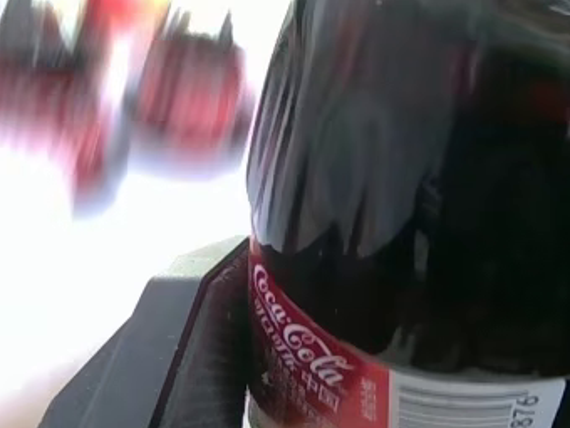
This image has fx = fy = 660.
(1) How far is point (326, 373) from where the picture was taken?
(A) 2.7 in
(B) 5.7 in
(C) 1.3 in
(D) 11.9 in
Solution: (A)
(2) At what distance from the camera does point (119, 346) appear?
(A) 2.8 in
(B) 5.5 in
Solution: (A)
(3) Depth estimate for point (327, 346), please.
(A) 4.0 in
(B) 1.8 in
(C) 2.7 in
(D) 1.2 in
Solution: (C)
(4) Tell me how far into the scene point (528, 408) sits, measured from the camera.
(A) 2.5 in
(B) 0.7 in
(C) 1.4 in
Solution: (A)
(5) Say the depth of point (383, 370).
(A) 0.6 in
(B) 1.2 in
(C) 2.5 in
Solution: (C)
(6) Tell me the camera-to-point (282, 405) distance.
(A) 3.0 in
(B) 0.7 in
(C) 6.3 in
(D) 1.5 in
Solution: (A)
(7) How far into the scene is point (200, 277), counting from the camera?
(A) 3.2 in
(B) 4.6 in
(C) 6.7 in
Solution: (A)
